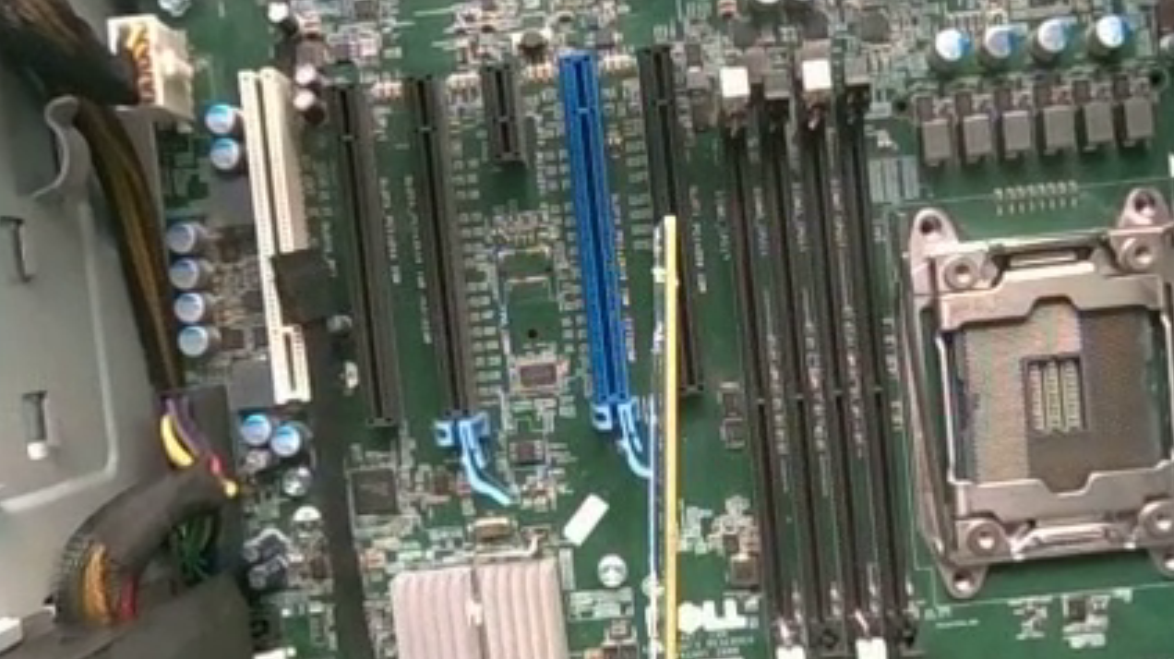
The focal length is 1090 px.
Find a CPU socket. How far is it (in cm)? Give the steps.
Position in the image: (1056, 347)
Edges: (1041, 239), (1072, 556)
Size in pixels = sqrt((1072 - 1041)^2 + (556 - 239)^2) = 319 px
Actual size: about 8.3 cm
Depth = focal length * actual size / size in pixels = 1090 * 8.3 / 319 = 28.4 cm
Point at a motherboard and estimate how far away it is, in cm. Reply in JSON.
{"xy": [926, 98], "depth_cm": 28.4}
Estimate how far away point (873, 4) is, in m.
0.284
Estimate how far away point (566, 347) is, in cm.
29.1
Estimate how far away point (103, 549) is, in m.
0.227
